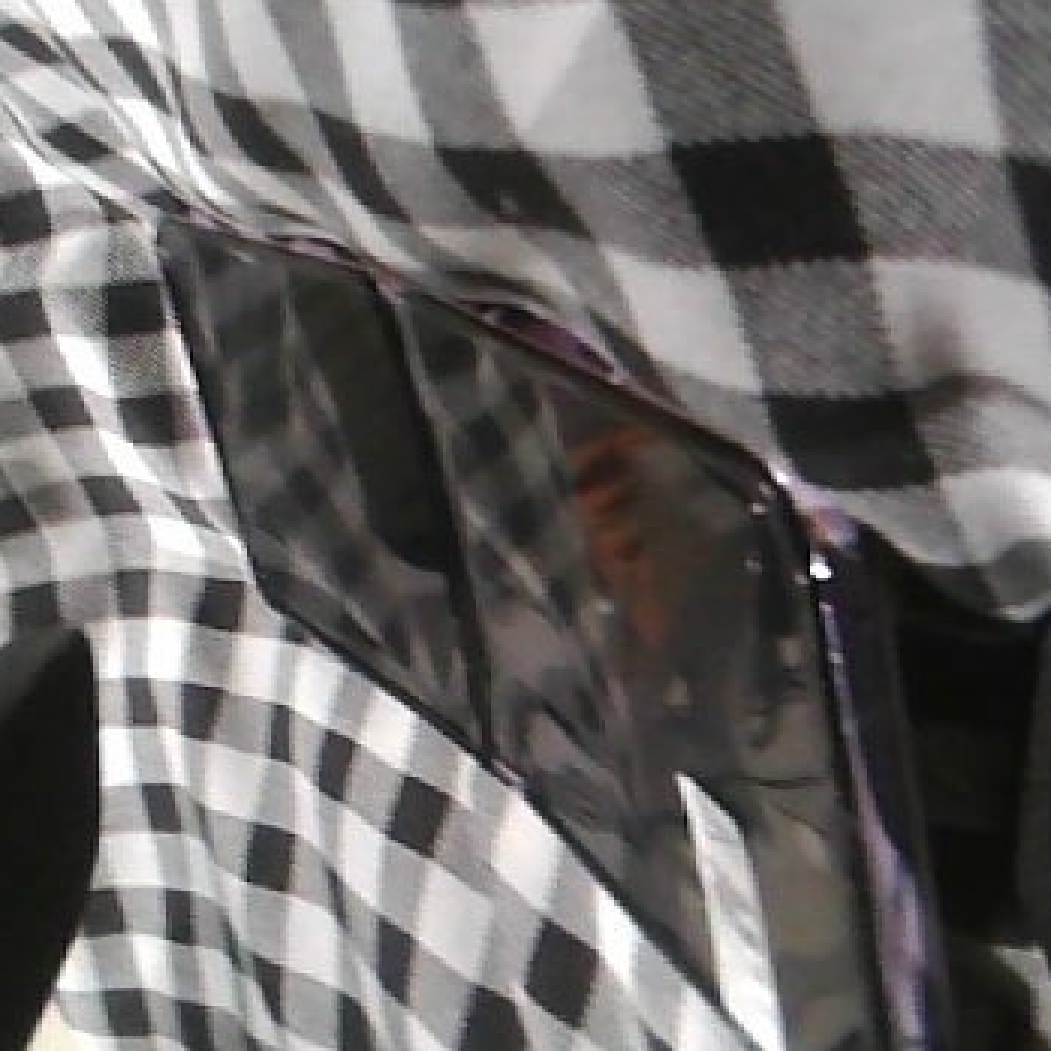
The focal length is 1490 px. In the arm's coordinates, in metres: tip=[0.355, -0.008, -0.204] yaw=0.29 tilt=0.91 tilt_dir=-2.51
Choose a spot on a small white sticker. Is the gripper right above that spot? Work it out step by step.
Small white sticker: at (733, 874)
Going straight down, the gripper lands at: (739, 628)
Gap right in the picture ≈ 0.002 m
Gap up in the picture ≈ -0.035 m
Picture right, in the arm's axes = (cos(yaw), sin(yaw)) = (cos(0.29), sin(0.29)) = (0.958, 0.286)
Picture up, in the arm's axes = (-sin(yaw), cos(yaw)) = (-0.286, 0.958)
Move = gap right · picture right + gap up · picture up = 0.002 · (0.958, 0.286) + (-0.035) · (-0.286, 0.958) = (0.012, -0.033) m
Goal = tip + move = (0.355, -0.008) + (0.012, -0.033) = (0.367, -0.041) m
Length of the move = √(0.012² + (-0.033)²) = 0.035 m
Lined up (within 0.02 m)? 0.035 ≥ 0.02, so no
